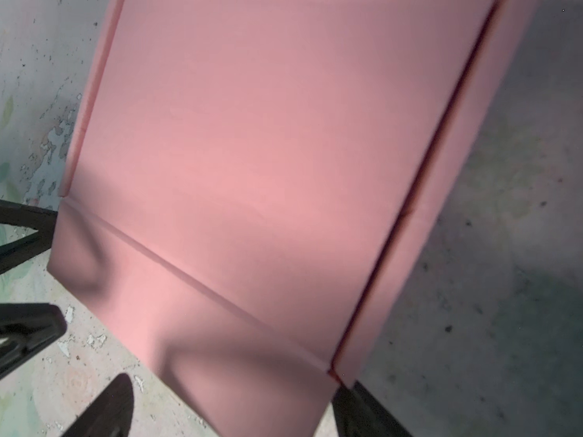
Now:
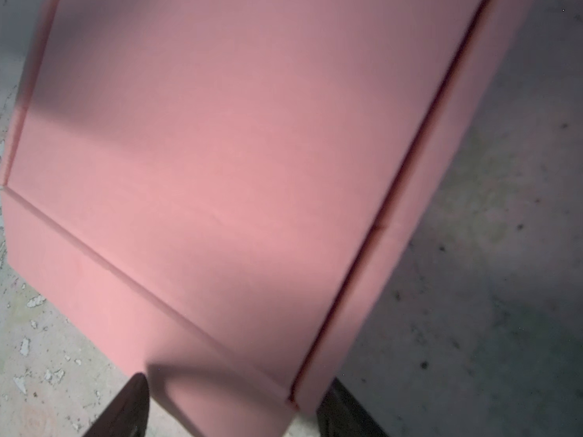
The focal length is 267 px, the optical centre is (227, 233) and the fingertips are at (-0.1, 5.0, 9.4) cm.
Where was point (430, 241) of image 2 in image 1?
[458, 217]
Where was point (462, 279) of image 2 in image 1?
[486, 251]
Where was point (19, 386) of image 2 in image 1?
[63, 350]
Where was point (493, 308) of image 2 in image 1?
[515, 277]
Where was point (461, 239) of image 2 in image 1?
[487, 215]
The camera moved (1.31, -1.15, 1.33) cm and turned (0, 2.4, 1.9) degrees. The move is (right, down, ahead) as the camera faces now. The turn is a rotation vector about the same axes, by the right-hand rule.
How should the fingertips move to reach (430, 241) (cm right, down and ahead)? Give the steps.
Match in image 1: (458, 217)
Lens distortion: small
With the camera's turn undone = (458, 217) rotated by (0, -2.4, -1.9) degrees = (438, 210)
Parallax in y = 210 − 241 = -31 px
Pixels from centre = 210 − 233 = -23 px
Depth = (focal length × move down − pixels from centre × move ahead) ÷ parallax = (267 × (-1.15) − (-23) × 1.33) ÷ (-31) = (-307.05 − (-30.59)) ÷ (-31) = -276.46 ÷ (-31) = 8.9 cm
Right of the camera = (x − centre x) × depth ÷ focal length = (430 − 227) × 8.9 ÷ 267 = 6.8 cm
Down from the camera = (y − centre y) × depth ÷ focal length = (241 − 233) × 8.9 ÷ 267 = 0.3 cm
From the fingertips = (right, down, depth) − fingertips = (6.8, 0.3, 8.9) − (-0.1, 5.0, 9.4) = (6.9, -4.7, -0.5) cm
Between the fingers? no
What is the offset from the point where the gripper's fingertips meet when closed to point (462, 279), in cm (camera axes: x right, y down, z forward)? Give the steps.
Match in image 1: (486, 251)
Lens distortion: small
With the camera's turn undone = (486, 251) rotated by (0, -2.4, -1.9) degrees = (466, 242)
Parallax in y = 242 − 279 = -37 px
Pixels from centre = 242 − 233 = 9 px
Depth = (focal length × move down − pixels from centre × move ahead) ÷ parallax = (267 × (-1.15) − 9 × 1.33) ÷ (-37) = (-307.05 − 11.97) ÷ (-37) = -319.02 ÷ (-37) = 8.6 cm
Right of the camera = (x − centre x) × depth ÷ focal length = (462 − 227) × 8.6 ÷ 267 = 7.6 cm
Down from the camera = (y − centre y) × depth ÷ focal length = (279 − 233) × 8.6 ÷ 267 = 1.5 cm
From the fingertips = (right, down, depth) − fingertips = (7.6, 1.5, 8.6) − (-0.1, 5.0, 9.4) = (7.7, -3.5, -0.8) cm
Between the fingers? no
